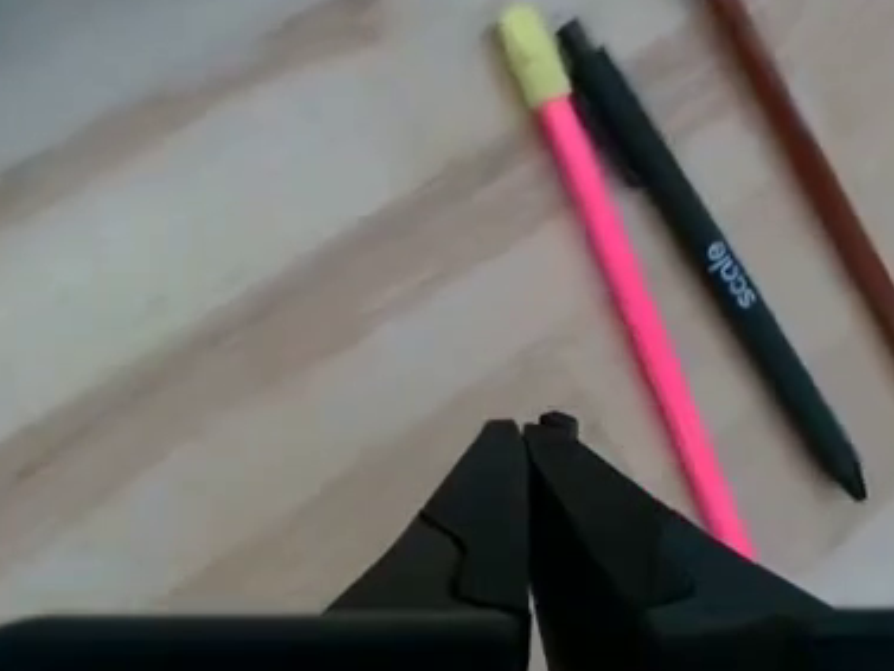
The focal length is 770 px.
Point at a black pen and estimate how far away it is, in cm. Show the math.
Position in the image: (615, 114)
Endpoints: (559, 32), (864, 498)
Size in pixels = sqrt((864 - 559)**2 + (498 - 32)**2) = 557 px
Real size ~ 13.5 cm
Distance = focal length * real size / size in pixels = 770 * 13.5 / 557 = 18.7 cm
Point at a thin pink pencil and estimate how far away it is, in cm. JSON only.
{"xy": [532, 50], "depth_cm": 17.5}
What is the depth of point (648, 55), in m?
0.18
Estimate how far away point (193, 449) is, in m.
0.16
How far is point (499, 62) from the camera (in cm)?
17.7
